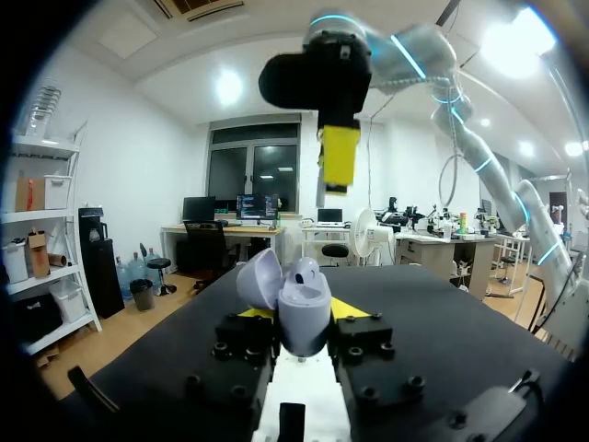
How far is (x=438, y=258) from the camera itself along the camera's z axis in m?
1.307

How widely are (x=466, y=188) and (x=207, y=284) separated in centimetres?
435.3

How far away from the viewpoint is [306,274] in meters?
0.098

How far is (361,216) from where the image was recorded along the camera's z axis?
4.051ft

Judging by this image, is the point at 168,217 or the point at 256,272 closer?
the point at 256,272

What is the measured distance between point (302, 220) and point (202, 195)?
1.884m

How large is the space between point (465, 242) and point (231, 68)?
2972 mm

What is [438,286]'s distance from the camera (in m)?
0.419

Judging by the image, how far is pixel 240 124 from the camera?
9.466 feet

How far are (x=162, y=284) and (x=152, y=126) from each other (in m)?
2.097

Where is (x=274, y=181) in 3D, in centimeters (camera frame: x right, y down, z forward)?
(-46.2, -70.1, 306.2)

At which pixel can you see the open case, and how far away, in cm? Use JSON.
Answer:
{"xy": [302, 290], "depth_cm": 9.0}

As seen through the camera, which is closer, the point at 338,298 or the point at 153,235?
the point at 338,298

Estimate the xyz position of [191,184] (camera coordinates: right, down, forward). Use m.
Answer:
(-1.906, -0.694, 2.877)

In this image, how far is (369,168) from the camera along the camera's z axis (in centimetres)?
281.2

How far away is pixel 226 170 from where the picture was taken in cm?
311.6

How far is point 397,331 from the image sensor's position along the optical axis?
26.2 centimetres

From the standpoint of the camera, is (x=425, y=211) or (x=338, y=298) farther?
(x=425, y=211)
